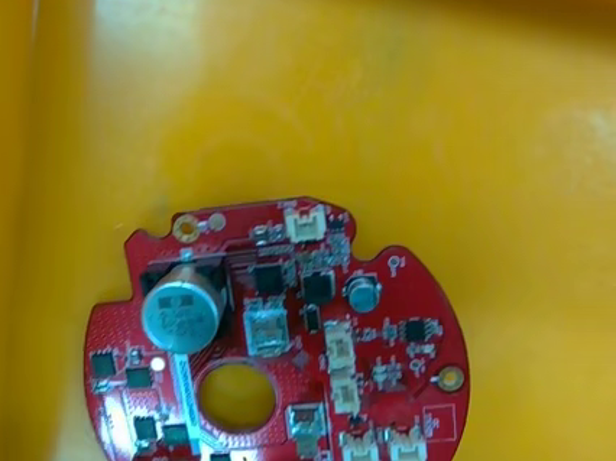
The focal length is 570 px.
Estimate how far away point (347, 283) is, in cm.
12.6
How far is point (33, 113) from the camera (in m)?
0.123
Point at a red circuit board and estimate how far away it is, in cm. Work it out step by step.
Location: (388, 412)
Endpoints: (86, 401), (460, 329)
Apparent span = sqrt((460 - 86)**2 + (401 - 329)**2) = 381 px
Real span ~ 8.9 cm
Distance from the camera = focal length * real span / apparent span = 570 * 8.9 / 381 = 13.3 cm
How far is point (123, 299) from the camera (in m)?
0.135
